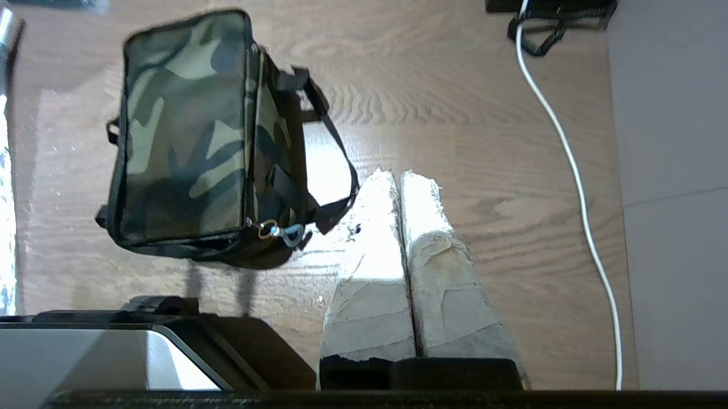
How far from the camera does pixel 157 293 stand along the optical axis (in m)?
0.62

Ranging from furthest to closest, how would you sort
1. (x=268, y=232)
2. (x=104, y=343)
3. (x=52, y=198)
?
(x=52, y=198)
(x=268, y=232)
(x=104, y=343)

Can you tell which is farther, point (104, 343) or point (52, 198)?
point (52, 198)

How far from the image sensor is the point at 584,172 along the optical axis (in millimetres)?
619

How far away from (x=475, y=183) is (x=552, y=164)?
135 mm

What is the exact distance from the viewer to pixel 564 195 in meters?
0.62

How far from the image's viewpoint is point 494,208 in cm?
61.9

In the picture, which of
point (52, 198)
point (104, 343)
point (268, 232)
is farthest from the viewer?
point (52, 198)

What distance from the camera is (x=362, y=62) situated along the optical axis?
658 mm

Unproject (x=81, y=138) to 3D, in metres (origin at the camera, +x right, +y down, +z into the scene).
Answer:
(-0.513, -0.125, 0.658)

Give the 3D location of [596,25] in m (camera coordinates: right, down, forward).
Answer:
(0.411, -0.325, 0.644)

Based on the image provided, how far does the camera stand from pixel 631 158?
587mm

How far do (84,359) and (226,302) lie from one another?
0.26 metres

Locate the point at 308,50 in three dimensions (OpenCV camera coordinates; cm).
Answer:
(-10.2, -28.5, 66.4)

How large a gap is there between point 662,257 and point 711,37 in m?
0.29

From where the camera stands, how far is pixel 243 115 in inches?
18.26

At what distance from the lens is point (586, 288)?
602 millimetres

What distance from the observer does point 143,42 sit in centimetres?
51.0

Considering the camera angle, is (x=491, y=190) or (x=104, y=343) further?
(x=491, y=190)

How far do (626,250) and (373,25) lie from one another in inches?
23.03

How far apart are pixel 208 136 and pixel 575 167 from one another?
0.57 meters

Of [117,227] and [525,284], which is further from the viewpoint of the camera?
[525,284]

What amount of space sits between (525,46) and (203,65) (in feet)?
1.74
